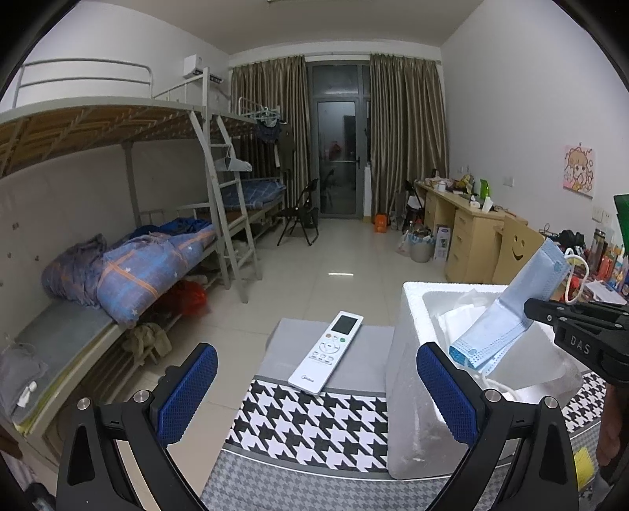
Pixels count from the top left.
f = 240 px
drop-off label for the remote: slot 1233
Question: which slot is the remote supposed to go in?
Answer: slot 1233

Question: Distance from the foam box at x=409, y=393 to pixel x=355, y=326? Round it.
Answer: 0.2 meters

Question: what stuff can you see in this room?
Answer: bunk beds, curtains, desks, chairs, a remote, a face mask, a white bin

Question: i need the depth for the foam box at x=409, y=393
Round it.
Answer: 0.2 meters

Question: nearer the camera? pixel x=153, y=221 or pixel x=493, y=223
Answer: Pixel x=493, y=223

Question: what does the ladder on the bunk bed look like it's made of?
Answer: painted metal

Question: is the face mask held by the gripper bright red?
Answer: no, the face mask is light blue.

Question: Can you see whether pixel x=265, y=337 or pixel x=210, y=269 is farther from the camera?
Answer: Pixel x=210, y=269

